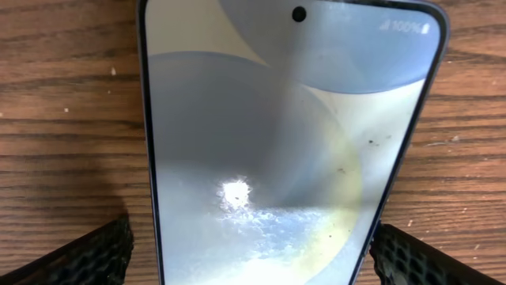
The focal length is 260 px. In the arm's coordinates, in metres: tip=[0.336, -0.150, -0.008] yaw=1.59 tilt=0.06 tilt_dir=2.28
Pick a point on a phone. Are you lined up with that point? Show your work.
Phone: at (287, 81)
Going straight down, the gripper lands at: (251, 234)
Error right in the image ≈ 0.009 m
Error up in the image ≈ 0.057 m
Image right, in the arm's axes = (cos(yaw), sin(yaw)) = (cos(1.59), sin(1.59)) = (-0.019, 1.000)
Image up, in the arm's axes = (-sin(yaw), cos(yaw)) = (-1.000, -0.019)
Move = error right * image right + error up * image up = 0.009 * (-0.019, 1.000) + 0.057 * (-1.000, -0.019) = (-0.057, 0.008) m
New position = tip + move = (0.336, -0.150) + (-0.057, 0.008) = (0.279, -0.142) m
Distance to move = sqrt((-0.057)^2 + 0.008^2) = 0.058 m
Lined up (within 0.02 m)? 0.058 >= 0.02, so no
